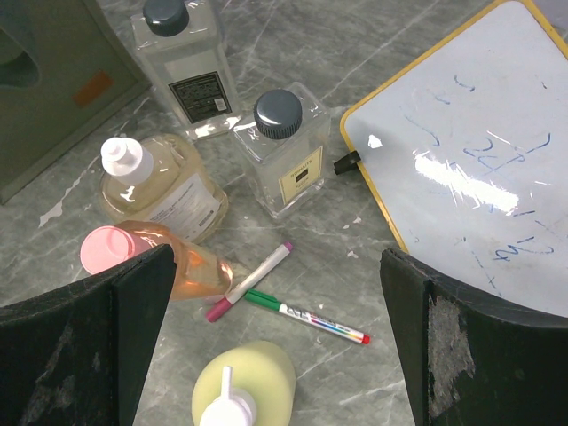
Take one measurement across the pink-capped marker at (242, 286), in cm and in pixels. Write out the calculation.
Real span ~ 12.3 cm
Edges: (207, 319), (290, 243)
Span in the image = sqrt((290 - 207)**2 + (319 - 243)**2) = 113 px
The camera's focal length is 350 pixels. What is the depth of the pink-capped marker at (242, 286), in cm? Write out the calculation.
Depth = focal length * real span / span in the image = 350 * 12.3 / 113 = 38.1 cm
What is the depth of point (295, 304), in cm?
38.6
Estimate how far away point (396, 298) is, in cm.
13.1
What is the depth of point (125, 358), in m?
0.102
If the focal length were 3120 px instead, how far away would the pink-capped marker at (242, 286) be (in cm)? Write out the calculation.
Depth = focal length * real span / span in the image = 3120 * 12.3 / 113 = 339.6 cm
